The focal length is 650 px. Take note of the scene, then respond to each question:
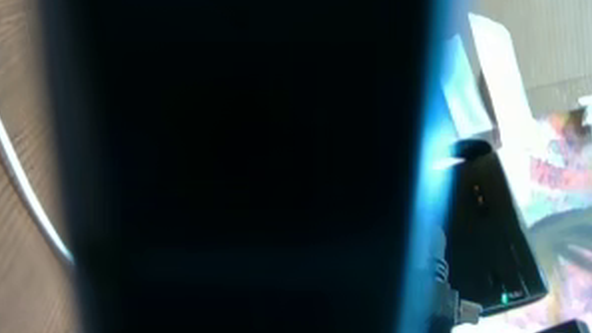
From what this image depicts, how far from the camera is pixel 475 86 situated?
3.211ft

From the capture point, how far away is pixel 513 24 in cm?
94.0

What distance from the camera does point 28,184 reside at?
62.4 centimetres

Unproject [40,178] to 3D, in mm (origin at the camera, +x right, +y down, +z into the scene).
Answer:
(-265, 12, 655)

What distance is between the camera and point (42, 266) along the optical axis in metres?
0.625

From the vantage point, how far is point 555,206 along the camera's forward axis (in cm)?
107.7

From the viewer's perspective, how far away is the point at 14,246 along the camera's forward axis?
22.97 inches

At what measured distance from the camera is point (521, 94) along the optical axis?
3.229 ft

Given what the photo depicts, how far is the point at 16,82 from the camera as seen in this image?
25.60 inches

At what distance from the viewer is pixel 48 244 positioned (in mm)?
646

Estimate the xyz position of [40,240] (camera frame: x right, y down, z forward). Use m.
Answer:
(-0.255, 0.073, 0.631)
